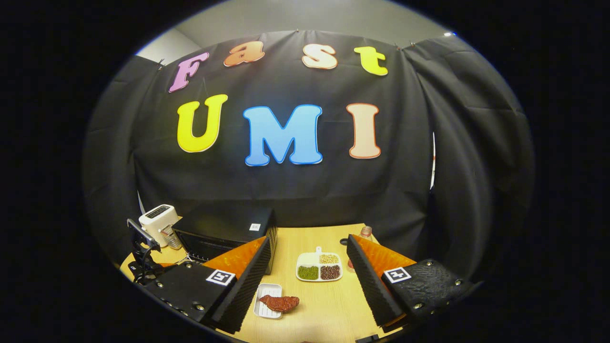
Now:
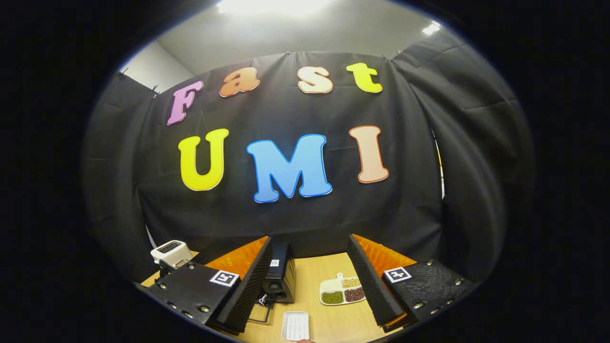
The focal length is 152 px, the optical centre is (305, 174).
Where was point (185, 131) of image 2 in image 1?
[185, 97]
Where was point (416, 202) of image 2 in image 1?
[404, 186]
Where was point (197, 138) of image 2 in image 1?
[196, 103]
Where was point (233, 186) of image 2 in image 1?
[226, 149]
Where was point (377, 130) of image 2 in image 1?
[375, 110]
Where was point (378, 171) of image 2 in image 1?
[370, 149]
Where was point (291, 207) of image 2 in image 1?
[280, 173]
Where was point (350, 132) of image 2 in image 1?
[348, 108]
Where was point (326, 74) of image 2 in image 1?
[332, 52]
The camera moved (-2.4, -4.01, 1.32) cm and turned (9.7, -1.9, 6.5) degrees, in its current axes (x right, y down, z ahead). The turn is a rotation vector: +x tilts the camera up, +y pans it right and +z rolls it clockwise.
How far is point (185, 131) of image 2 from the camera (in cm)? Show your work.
Same point in image 1: (185, 97)
Lens distortion: too large to triangulate
Estimated depth ~ 57.8 cm
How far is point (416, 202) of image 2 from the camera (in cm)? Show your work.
Same point in image 1: (404, 186)
Lens distortion: too large to triangulate
Estimated depth ~ 61.1 cm
